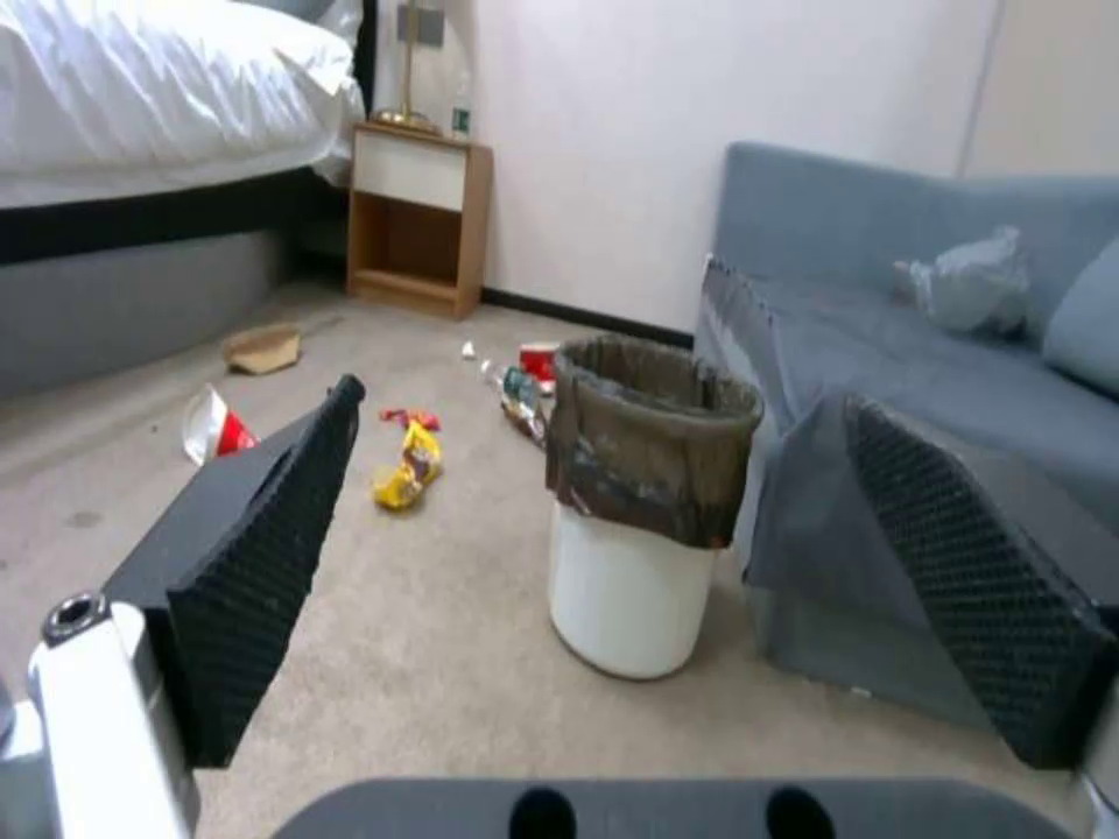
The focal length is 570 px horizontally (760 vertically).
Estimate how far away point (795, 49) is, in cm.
180.9
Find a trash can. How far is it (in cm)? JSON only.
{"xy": [651, 429], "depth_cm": 57.0}
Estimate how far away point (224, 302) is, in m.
1.384
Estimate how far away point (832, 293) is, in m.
1.355
